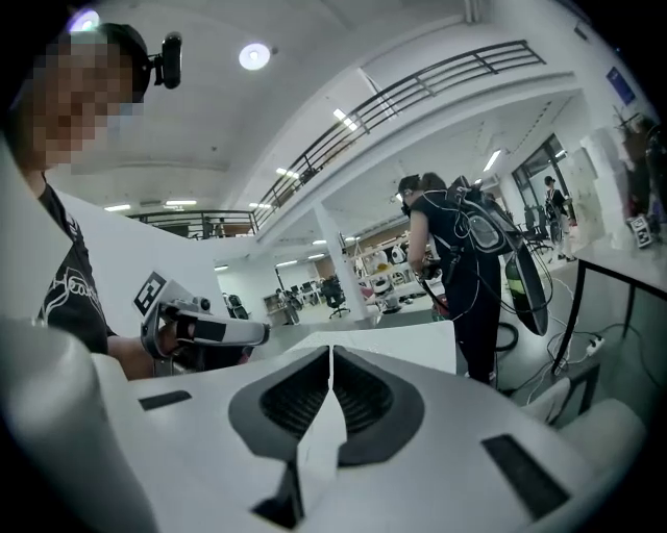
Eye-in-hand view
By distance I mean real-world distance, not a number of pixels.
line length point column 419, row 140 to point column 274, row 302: 5.78 meters
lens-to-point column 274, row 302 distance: 5.36 meters
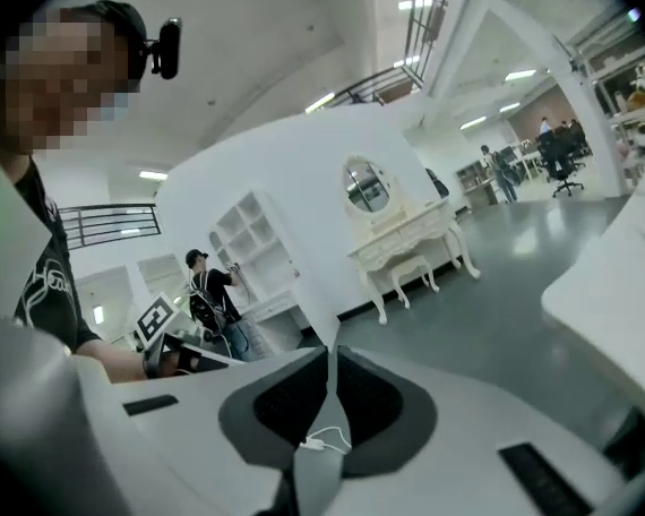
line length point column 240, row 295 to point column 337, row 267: 1.28 meters
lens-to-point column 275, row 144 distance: 1.82 meters
